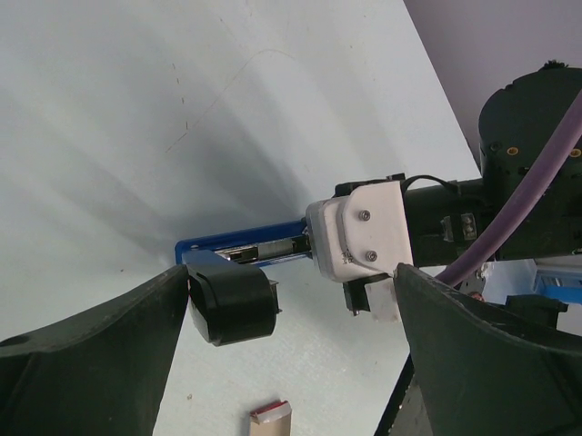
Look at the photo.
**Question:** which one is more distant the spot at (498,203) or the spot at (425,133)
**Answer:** The spot at (425,133)

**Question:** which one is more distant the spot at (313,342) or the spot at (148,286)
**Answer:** The spot at (313,342)

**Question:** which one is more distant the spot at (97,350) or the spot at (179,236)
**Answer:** The spot at (179,236)

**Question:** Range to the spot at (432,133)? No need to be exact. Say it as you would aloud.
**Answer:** Fifty-one centimetres

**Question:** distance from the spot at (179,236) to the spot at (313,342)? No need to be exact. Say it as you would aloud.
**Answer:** Eighteen centimetres

